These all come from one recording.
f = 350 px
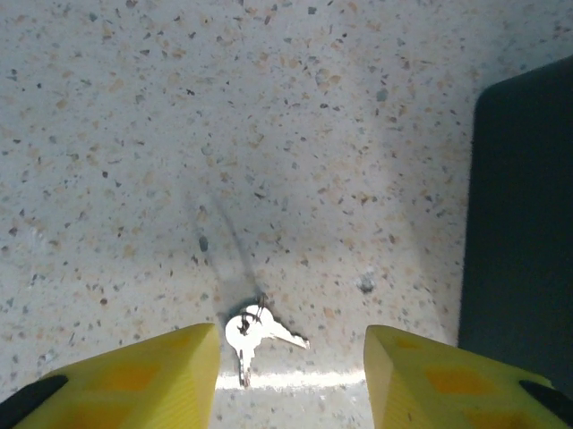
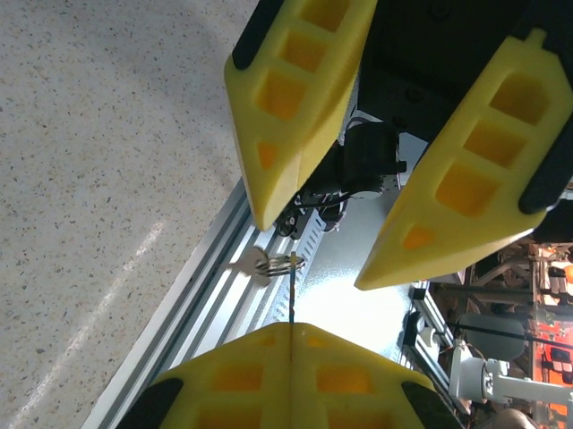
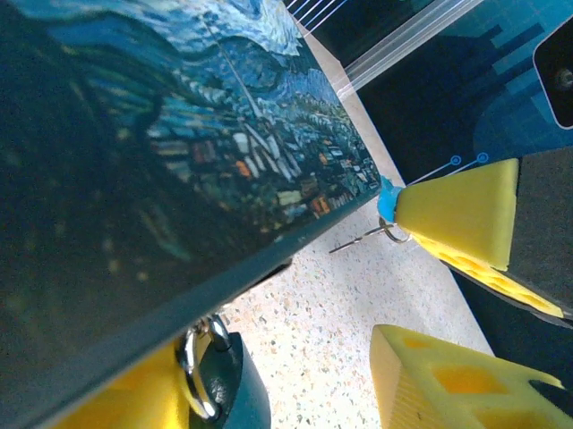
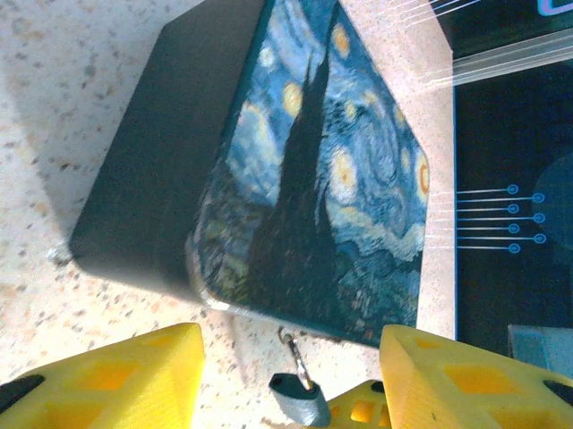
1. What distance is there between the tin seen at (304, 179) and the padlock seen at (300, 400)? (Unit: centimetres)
Straight line: 9.8 cm.
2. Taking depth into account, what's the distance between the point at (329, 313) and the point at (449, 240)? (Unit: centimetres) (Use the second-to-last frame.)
10.5 cm or so.
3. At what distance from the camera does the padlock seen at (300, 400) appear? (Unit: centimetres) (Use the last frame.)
15.0 cm.
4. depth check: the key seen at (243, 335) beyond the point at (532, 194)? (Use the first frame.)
yes
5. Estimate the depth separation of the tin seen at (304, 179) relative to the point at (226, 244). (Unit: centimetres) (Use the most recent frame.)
Roughly 2.9 cm farther from the camera.
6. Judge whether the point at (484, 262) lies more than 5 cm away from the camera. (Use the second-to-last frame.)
yes
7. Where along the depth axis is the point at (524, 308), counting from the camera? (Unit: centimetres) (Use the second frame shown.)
It's roughly 319.2 cm from the lens.
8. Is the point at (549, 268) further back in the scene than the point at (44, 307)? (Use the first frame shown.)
no
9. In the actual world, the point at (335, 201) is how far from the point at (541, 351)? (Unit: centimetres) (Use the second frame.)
They're about 297.1 cm apart.
